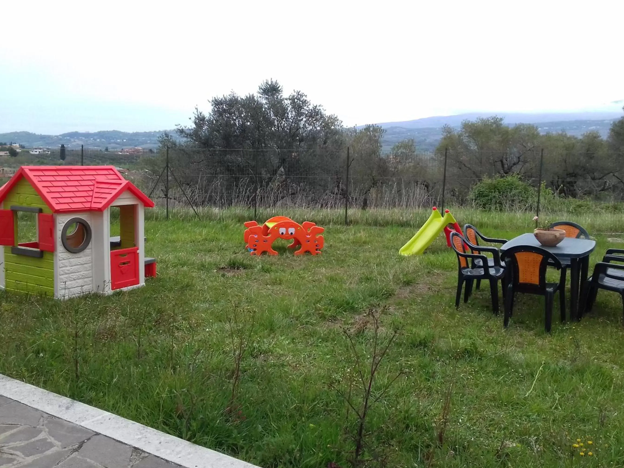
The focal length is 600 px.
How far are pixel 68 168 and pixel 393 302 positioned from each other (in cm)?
399

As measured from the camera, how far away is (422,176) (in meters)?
25.7

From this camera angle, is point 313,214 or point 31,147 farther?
point 31,147

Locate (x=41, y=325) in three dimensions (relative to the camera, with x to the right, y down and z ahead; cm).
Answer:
(-235, 80, 524)

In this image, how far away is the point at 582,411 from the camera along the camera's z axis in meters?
3.75

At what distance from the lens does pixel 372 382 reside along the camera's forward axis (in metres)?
4.05

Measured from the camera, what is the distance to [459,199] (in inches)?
830

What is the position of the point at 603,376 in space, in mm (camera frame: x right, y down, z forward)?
(2140, 1043, 4428)

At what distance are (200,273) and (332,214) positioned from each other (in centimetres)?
609

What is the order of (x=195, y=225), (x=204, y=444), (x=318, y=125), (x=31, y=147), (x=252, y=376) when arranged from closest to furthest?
1. (x=204, y=444)
2. (x=252, y=376)
3. (x=195, y=225)
4. (x=31, y=147)
5. (x=318, y=125)

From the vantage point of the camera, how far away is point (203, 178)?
63.6 feet

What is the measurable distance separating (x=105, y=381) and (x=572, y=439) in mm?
2855

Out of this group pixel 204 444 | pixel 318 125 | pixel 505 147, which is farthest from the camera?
pixel 505 147

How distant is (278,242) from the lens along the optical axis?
10403mm

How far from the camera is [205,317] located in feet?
18.8

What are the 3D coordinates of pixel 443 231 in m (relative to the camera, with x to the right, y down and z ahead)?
(2.20, -0.04, 10.14)

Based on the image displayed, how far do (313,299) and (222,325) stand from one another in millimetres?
1317

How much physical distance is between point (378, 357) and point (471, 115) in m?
31.9

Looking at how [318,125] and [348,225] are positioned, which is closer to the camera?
[348,225]

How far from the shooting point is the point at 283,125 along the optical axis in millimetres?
21740

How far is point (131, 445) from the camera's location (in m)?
3.06

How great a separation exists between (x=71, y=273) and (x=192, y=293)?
1.29m
